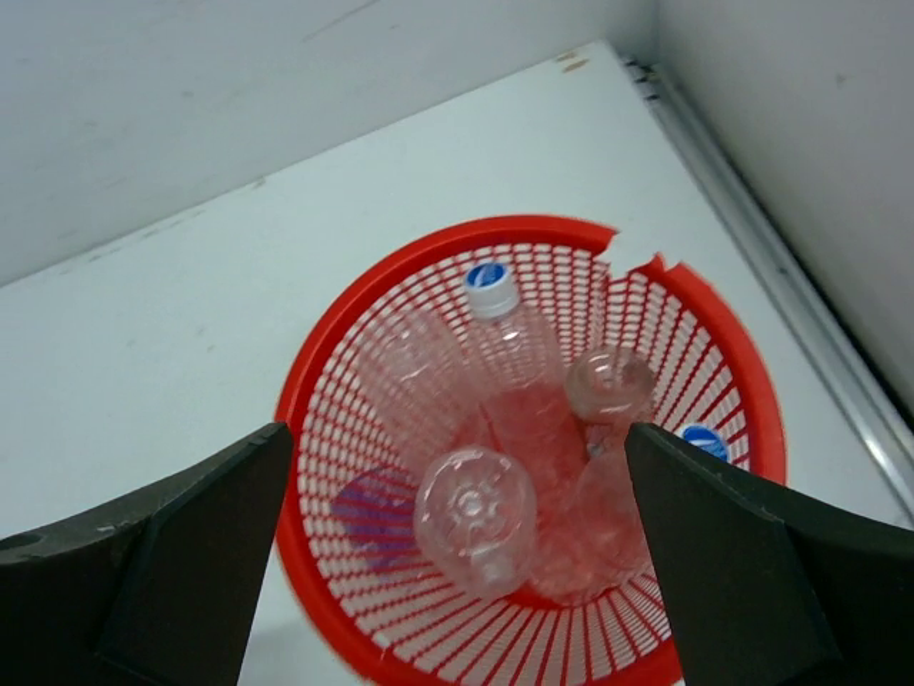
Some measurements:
range to the bottle at (474, 520) from gripper tips: 14.4 centimeters
the blue-printed white cap at (493, 293) L-R distance from jaws: Right 2.0 centimeters
